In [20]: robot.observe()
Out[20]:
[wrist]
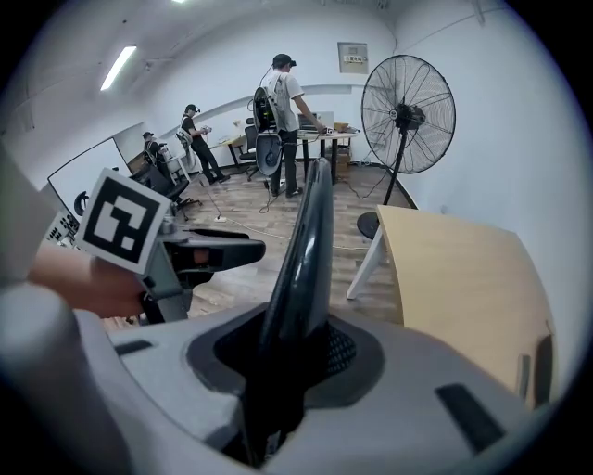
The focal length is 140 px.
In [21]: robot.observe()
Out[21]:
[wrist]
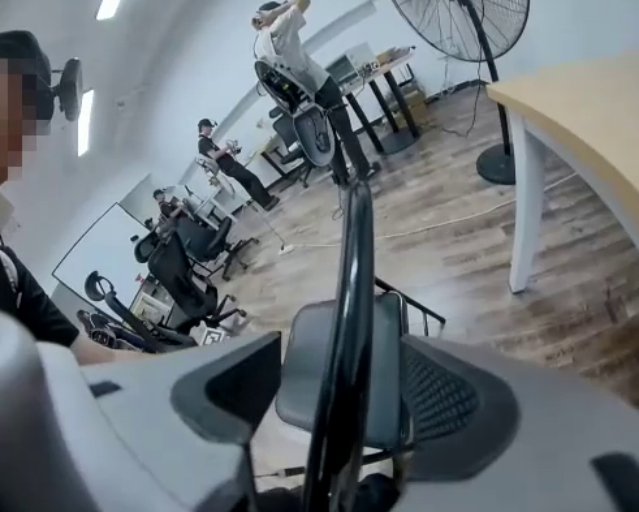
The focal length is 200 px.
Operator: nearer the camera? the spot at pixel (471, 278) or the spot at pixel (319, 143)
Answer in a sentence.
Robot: Of the two, the spot at pixel (471, 278) and the spot at pixel (319, 143), the one nearest the camera is the spot at pixel (471, 278).
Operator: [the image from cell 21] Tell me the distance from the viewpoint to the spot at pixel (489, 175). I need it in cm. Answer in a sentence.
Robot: As far as I can tell, the spot at pixel (489, 175) is 87 cm from the camera.
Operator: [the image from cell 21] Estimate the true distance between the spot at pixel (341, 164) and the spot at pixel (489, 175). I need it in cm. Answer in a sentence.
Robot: The 3D distance between the spot at pixel (341, 164) and the spot at pixel (489, 175) comes to 126 cm.
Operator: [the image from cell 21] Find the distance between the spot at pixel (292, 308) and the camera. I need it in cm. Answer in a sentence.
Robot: The camera sees the spot at pixel (292, 308) at a depth of 142 cm.
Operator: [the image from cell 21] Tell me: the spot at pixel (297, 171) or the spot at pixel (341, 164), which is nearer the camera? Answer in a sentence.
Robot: Of the two, the spot at pixel (297, 171) and the spot at pixel (341, 164), the one nearest the camera is the spot at pixel (341, 164).
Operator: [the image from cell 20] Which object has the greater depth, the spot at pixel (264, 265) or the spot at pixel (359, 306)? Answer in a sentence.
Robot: Of the spot at pixel (264, 265) and the spot at pixel (359, 306), the one with the larger depth is the spot at pixel (264, 265).
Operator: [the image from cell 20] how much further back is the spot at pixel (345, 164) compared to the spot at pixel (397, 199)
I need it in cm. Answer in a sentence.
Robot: The extra depth of the spot at pixel (345, 164) over the spot at pixel (397, 199) is 69 cm.
